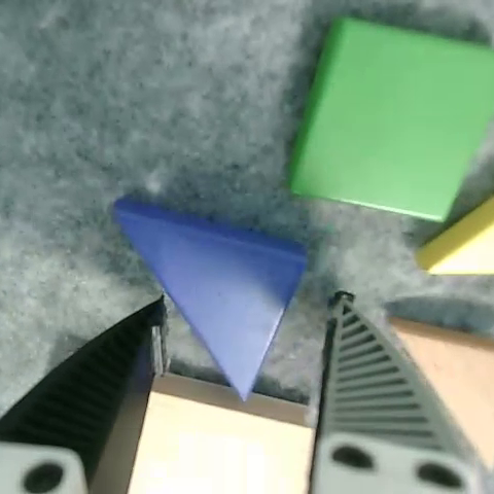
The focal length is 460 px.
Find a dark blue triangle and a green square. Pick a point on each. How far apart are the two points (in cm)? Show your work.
Dark blue triangle: pixel (210, 280), depth ≈ 11.4 cm
Green square: pixel (395, 118), depth ≈ 9.4 cm
Offset in the image plane ≈ 5.0 cm
Depth offset = 11.4 - 9.4 = 2.0 cm
Distance = √(offset in the image plane² + depth offset²) = √(5.0² + 2.0²) = 5.4 cm
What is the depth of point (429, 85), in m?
0.09
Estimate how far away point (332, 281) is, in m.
0.12
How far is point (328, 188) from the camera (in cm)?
10.2
